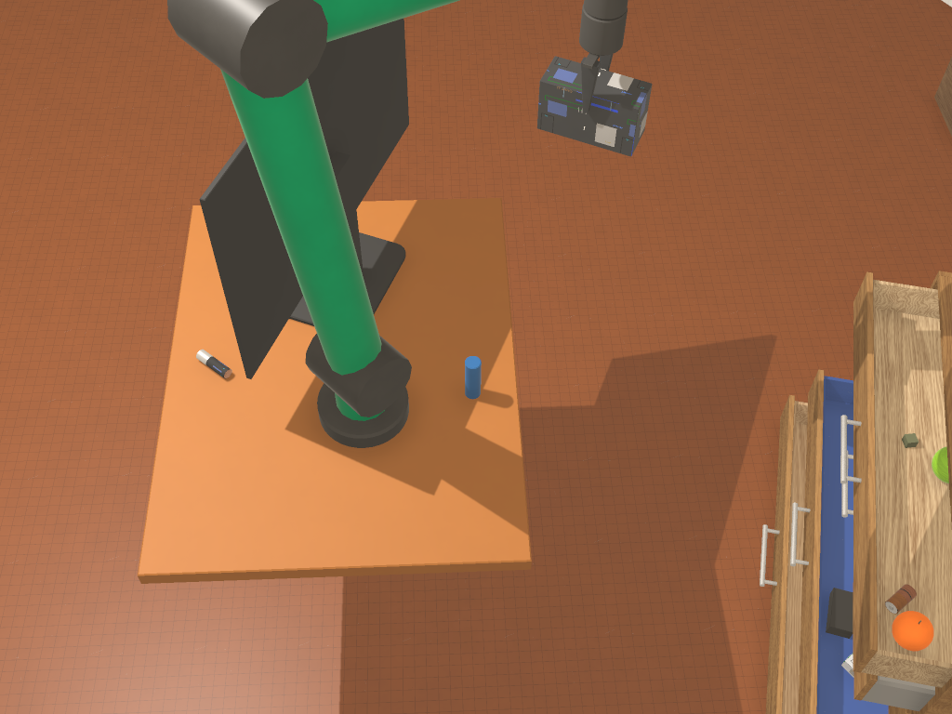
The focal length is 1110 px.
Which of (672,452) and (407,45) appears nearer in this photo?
(672,452)

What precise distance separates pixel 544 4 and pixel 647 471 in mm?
1774

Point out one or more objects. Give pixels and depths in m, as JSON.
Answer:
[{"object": "battery", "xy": [214, 363], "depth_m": 1.802}]

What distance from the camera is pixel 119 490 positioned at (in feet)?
8.251

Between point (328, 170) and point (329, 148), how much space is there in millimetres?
430

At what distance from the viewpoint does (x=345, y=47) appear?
1.646 meters

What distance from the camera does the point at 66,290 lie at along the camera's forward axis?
2.867m

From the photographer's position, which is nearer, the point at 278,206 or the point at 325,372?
the point at 278,206

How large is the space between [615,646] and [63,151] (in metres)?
2.084

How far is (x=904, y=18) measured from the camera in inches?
141.45

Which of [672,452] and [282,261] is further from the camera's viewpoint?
[672,452]

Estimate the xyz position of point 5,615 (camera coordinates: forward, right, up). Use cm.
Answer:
(233.1, -98.9, -54.4)

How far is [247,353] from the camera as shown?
1635 millimetres

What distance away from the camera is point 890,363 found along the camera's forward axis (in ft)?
7.168

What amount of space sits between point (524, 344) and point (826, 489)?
805 millimetres

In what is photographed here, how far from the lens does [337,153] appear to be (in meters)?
1.722

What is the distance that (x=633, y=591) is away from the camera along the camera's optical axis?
2.379 m

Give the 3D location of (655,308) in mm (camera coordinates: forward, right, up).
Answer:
(2852, 462, 125)
